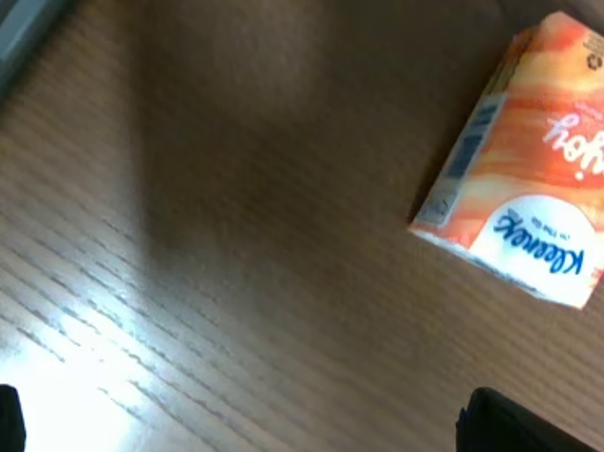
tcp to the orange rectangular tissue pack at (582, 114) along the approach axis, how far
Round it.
8 cm
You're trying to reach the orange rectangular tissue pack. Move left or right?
Right
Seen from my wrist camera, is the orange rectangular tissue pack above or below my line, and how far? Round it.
4 cm up
